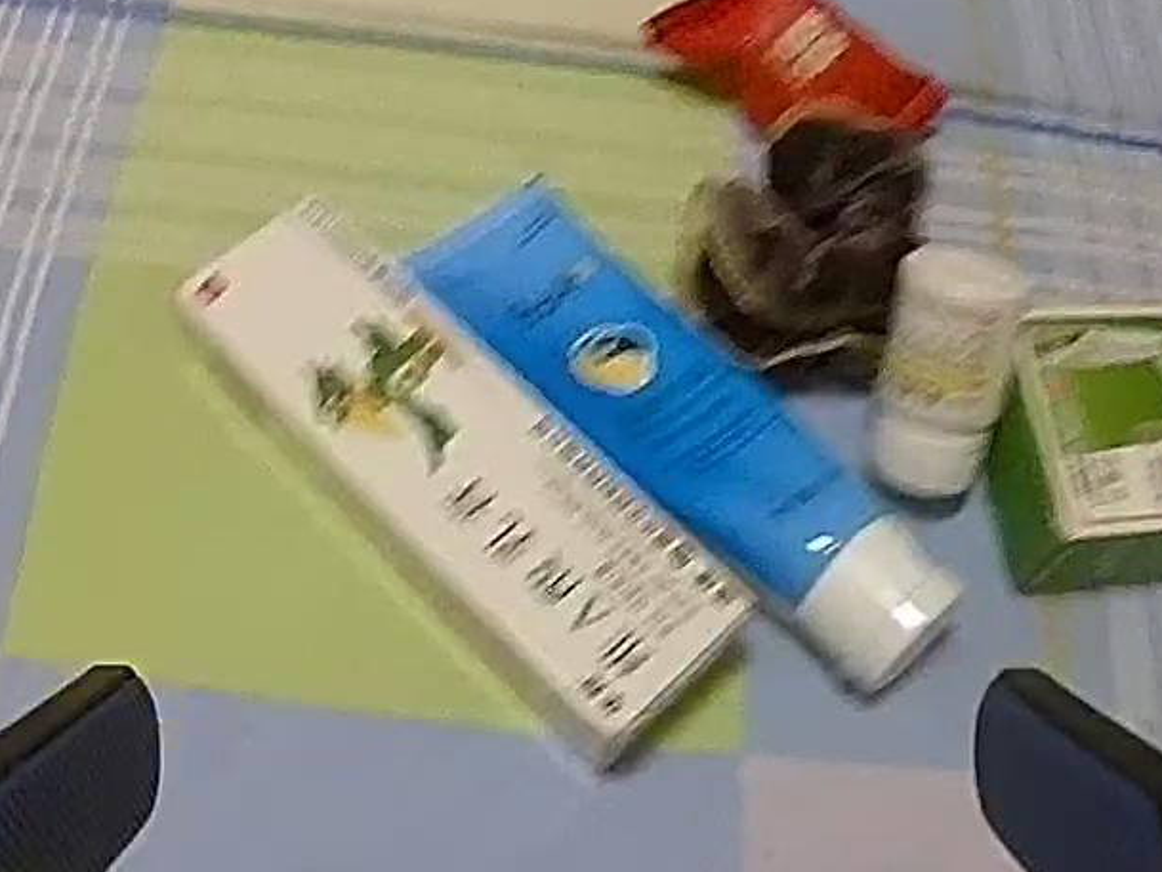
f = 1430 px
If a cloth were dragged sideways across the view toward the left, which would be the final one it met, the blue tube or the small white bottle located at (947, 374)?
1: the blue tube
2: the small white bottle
1
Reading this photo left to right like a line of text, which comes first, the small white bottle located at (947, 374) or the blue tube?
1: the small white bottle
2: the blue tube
2
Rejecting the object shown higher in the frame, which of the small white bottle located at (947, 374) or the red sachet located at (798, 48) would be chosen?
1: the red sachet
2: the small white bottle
2
